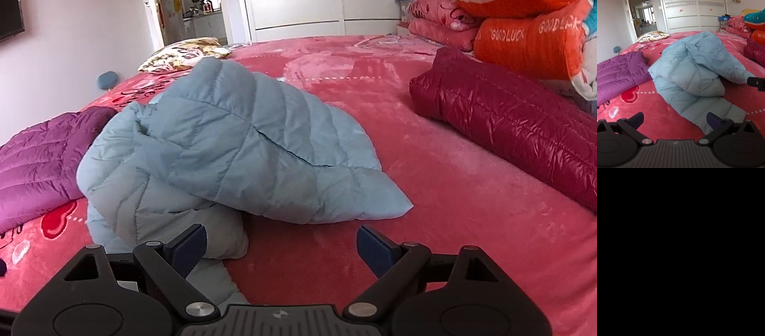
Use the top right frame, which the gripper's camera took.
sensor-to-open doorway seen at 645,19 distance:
2873 mm
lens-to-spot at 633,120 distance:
95 mm
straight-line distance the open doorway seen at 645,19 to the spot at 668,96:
3839 mm
